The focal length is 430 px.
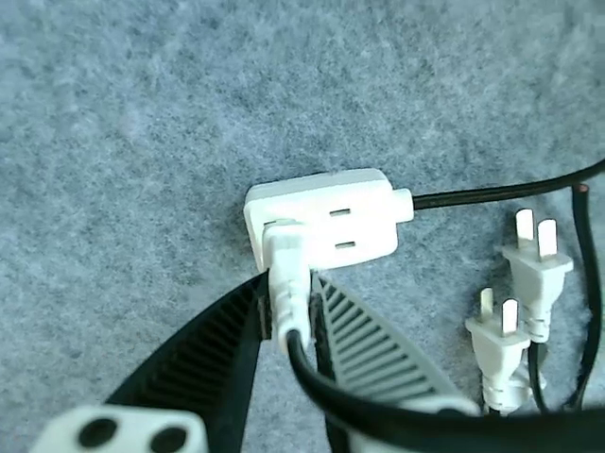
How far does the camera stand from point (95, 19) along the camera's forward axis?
15.4 centimetres

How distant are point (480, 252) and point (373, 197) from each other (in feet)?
0.271

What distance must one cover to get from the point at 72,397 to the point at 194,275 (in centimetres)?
10.1

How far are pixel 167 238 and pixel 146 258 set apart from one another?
0.014 metres

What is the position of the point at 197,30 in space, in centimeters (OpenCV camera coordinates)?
(-3.9, -7.3, 15.9)

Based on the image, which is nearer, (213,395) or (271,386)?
(213,395)

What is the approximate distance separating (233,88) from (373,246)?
0.084m

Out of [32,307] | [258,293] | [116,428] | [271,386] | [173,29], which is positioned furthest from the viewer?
[271,386]

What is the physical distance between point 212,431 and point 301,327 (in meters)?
0.038

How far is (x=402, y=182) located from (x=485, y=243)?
59 mm

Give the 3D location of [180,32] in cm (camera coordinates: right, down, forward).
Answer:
(-4.5, -7.2, 15.8)

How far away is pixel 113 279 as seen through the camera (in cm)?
19.8

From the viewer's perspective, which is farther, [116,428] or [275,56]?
[275,56]

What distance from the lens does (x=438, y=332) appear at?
237 millimetres

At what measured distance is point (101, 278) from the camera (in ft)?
0.648

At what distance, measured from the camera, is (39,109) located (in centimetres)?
16.5

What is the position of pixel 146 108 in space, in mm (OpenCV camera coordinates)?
(-62, -47, 168)

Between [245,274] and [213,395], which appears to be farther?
[245,274]

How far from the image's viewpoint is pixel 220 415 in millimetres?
81

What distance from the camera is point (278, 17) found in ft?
0.524

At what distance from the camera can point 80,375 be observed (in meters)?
0.220

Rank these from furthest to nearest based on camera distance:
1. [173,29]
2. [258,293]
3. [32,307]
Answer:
[32,307], [173,29], [258,293]

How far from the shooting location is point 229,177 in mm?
183
